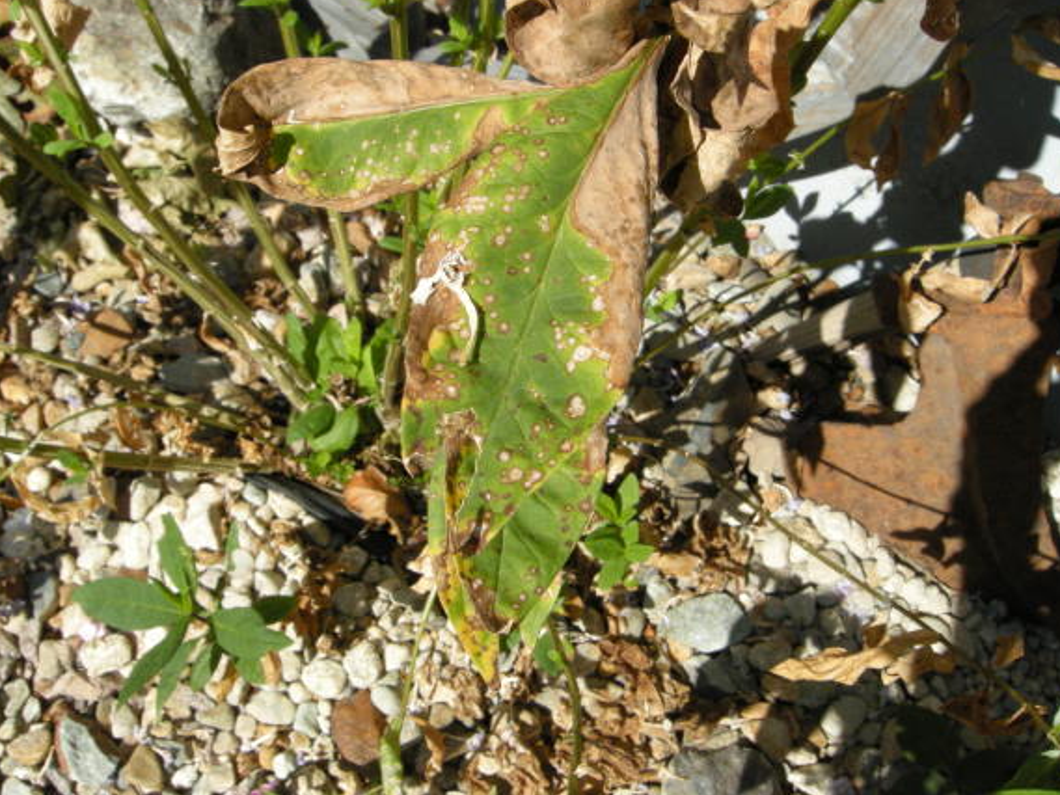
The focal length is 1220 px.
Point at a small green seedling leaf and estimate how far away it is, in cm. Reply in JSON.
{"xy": [129, 604], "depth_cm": 46.1}
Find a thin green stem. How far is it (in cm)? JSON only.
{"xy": [403, 306], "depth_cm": 49.4}
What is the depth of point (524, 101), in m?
0.35
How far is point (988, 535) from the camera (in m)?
0.54
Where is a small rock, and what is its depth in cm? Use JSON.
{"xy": [706, 622], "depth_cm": 54.4}
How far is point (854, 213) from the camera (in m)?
0.61
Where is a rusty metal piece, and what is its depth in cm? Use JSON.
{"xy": [965, 445], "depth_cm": 53.8}
